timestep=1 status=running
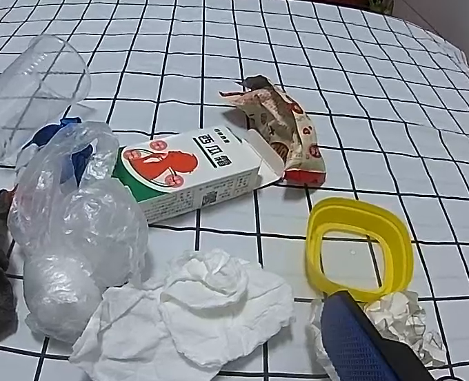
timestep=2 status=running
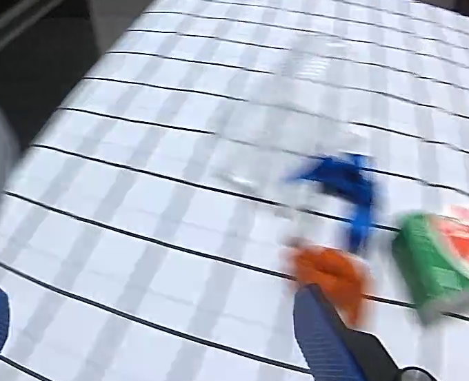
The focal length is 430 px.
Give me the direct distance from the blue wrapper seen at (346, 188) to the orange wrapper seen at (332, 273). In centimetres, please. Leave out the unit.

6.7

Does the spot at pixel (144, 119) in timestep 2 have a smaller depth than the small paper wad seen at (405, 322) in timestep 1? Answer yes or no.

no

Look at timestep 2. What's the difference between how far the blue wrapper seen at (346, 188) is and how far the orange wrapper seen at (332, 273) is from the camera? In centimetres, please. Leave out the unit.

4.9

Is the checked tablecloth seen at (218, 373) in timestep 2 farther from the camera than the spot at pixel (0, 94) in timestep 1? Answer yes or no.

no

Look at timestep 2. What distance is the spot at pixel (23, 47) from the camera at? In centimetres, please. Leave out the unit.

65.0

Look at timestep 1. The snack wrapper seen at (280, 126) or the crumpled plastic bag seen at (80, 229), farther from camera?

snack wrapper

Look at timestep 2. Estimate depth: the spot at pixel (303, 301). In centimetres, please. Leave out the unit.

11.7

